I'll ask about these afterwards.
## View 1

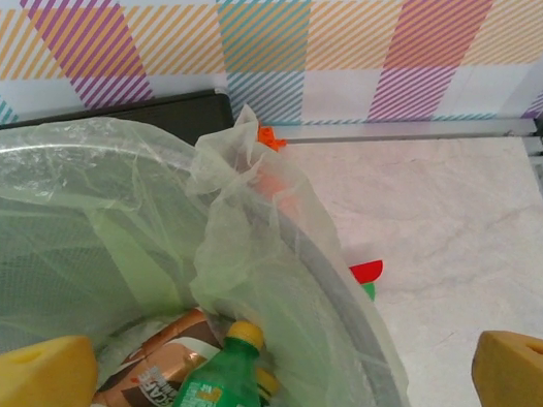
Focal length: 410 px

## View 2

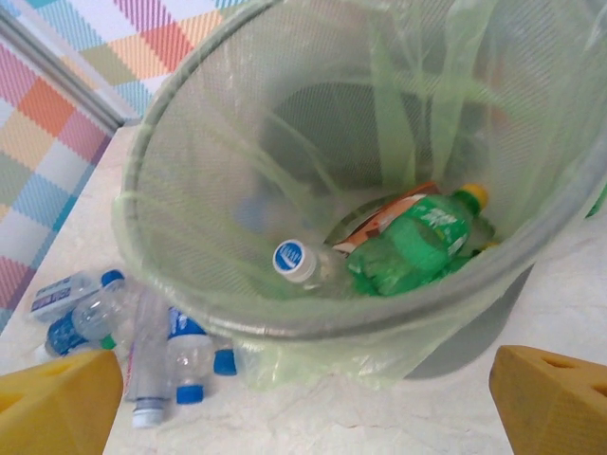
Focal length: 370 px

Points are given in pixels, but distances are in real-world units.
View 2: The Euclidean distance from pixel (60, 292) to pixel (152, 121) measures 17.2 inches.
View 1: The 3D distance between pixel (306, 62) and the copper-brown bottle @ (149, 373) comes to 13.4 inches.
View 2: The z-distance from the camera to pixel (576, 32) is 6.6 inches.
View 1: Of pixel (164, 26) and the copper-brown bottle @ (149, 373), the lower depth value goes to the copper-brown bottle @ (149, 373).
